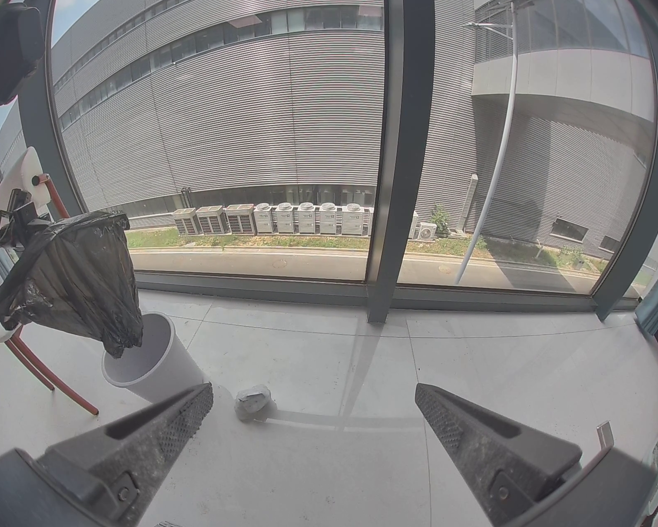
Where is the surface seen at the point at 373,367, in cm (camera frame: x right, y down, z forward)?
(14.1, 32.0, 61.6)

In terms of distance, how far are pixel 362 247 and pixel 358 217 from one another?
118mm

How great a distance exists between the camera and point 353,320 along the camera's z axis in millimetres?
772

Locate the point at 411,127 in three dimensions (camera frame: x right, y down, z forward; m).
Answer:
(0.180, -0.295, 0.413)

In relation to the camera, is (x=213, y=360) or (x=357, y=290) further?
(x=357, y=290)

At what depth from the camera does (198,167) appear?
0.632 meters

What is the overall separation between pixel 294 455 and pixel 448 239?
84.5cm

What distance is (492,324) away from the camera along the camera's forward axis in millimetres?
741

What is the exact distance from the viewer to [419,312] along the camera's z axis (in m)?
0.801

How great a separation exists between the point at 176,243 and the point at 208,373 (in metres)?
0.597

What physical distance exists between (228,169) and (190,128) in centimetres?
19.0

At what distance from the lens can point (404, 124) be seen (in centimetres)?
41.2

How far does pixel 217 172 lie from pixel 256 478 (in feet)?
2.956

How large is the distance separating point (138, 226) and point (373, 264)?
1.048 m

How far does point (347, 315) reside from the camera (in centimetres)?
78.9

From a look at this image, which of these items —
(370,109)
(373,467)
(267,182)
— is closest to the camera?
(373,467)

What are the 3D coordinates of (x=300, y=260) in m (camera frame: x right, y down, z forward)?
(-0.114, -0.014, 0.844)

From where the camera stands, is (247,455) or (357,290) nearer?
(247,455)

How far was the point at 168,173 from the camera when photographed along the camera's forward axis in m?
0.640

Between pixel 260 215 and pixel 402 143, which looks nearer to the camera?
pixel 402 143

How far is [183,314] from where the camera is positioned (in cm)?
76.0

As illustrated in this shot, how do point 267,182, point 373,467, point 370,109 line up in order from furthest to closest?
point 267,182
point 370,109
point 373,467

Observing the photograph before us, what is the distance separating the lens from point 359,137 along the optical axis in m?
0.571
